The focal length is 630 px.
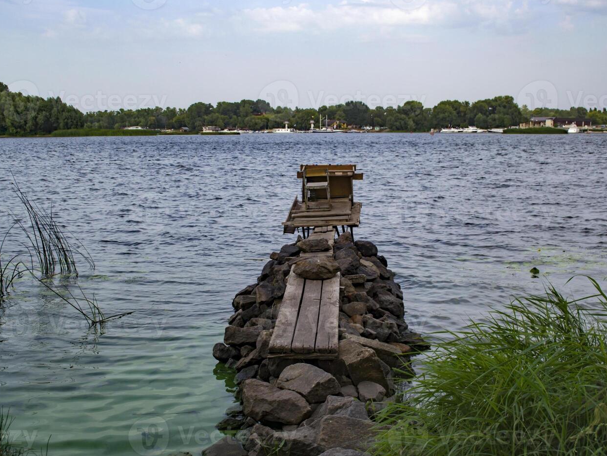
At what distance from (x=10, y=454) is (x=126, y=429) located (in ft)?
4.42

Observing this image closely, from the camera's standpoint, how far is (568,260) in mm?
15124

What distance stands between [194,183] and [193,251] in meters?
23.5

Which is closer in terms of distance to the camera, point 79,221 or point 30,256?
point 30,256

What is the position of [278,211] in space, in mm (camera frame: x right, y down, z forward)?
(-1015, -668, 25610)

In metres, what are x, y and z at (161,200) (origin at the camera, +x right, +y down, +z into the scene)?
(-6.80, -1.29, 30.03)

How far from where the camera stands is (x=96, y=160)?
64797mm

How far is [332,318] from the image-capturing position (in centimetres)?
792

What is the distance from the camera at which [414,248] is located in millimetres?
17568

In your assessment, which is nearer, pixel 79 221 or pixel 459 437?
pixel 459 437

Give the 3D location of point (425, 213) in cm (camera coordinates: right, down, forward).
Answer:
(489, -59, 2494)

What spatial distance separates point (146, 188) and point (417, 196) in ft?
52.1

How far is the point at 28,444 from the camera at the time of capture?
6.40 m

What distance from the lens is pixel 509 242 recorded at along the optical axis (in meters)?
17.8

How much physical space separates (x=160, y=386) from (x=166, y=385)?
74mm

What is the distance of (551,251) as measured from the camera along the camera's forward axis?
16.4 metres

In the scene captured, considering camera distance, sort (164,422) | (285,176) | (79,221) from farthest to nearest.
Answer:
(285,176) > (79,221) > (164,422)

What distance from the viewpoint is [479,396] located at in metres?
4.17

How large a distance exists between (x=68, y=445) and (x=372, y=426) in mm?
3265

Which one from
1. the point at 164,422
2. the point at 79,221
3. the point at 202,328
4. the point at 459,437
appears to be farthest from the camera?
the point at 79,221

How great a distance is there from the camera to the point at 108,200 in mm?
29393

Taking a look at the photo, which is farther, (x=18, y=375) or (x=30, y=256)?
(x=30, y=256)

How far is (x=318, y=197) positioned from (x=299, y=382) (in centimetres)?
962
